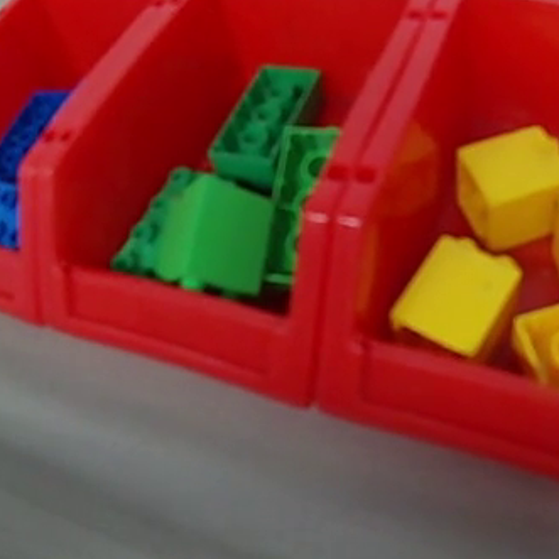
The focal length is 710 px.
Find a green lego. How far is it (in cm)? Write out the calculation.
Pixel: (215, 237)
Edges: (166, 226), (268, 243)
Span in the image = sqrt((268 - 166)^2 + (243 - 226)^2) = 103 px
Real span: about 4.0 cm
Distance = focal length * real span / span in the image = 710 * 4.0 / 103 = 27.6 cm
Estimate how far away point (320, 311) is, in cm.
21.9
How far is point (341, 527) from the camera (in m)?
0.243
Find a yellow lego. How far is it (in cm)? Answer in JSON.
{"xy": [515, 176], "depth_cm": 25.8}
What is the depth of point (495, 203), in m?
0.254
